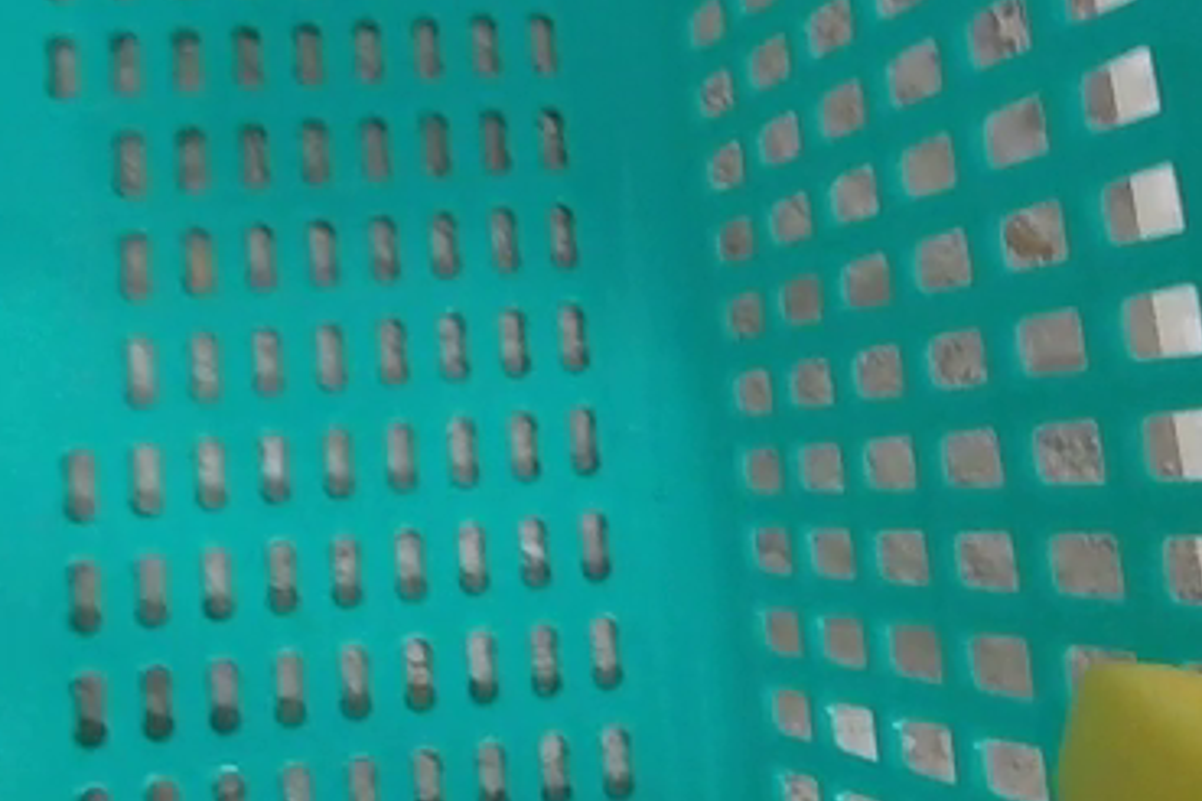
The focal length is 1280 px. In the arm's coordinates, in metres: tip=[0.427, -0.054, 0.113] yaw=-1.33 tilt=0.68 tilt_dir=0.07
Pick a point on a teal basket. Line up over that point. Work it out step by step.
Teal basket: pixel (500, 164)
Going straight down, the gripper lands at: (409, 645)
Offset right in the image: about 0.013 m
Offset up in the image: about 0.071 m
Image right, in the arm's axes = (cos(yaw), sin(yaw)) = (cos(-1.33), sin(-1.33)) = (0.238, -0.971)
Image up, in the arm's axes = (-sin(yaw), cos(yaw)) = (0.971, 0.238)
Move = offset right * image right + offset up * image up = 0.013 * (0.238, -0.971) + 0.071 * (0.971, 0.238) = (0.072, 0.004) m
New position = tip + move = (0.427, -0.054) + (0.072, 0.004) = (0.499, -0.050) m
Distance to move = sqrt(0.072^2 + 0.004^2) = 0.072 m
Already lined up (within 0.02 m)? 0.072 >= 0.02, so no
